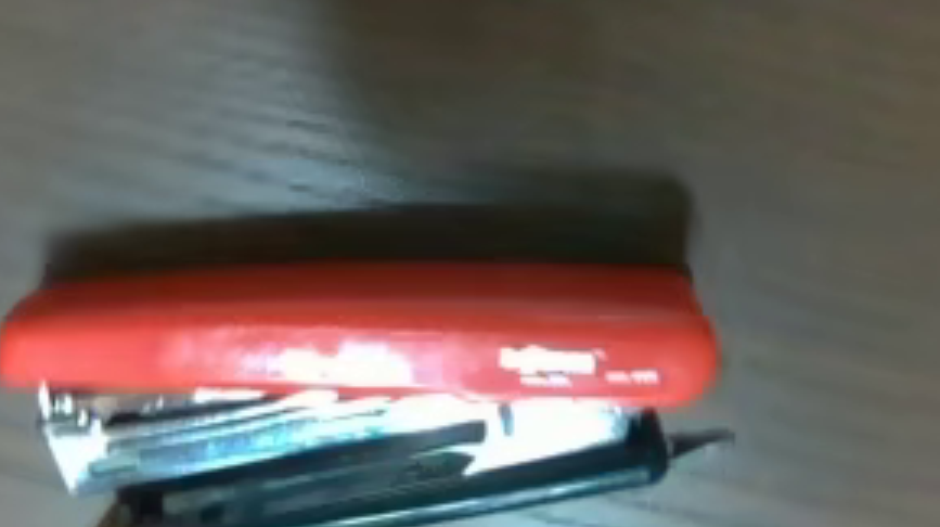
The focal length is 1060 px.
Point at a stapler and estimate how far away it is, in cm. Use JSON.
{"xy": [294, 405], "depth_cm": 15.7}
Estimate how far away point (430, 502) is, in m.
0.164
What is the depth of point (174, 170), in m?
0.161
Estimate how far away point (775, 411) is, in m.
0.178
